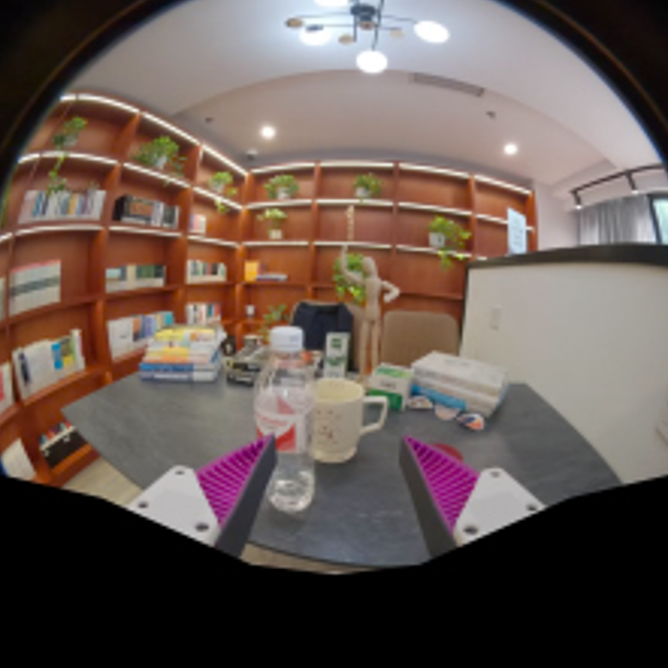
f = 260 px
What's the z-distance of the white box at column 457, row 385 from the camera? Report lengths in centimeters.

55

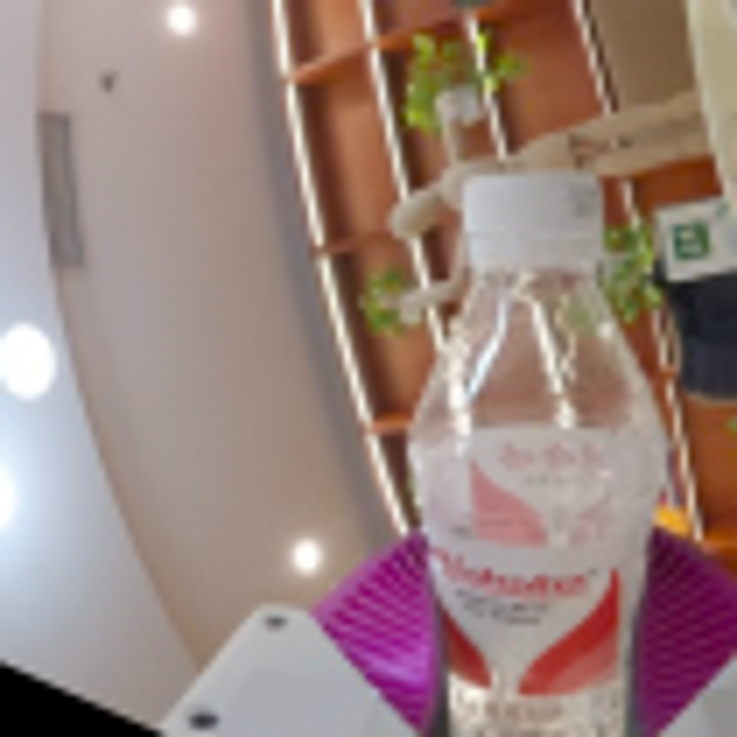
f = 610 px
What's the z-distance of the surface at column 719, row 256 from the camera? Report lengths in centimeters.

36

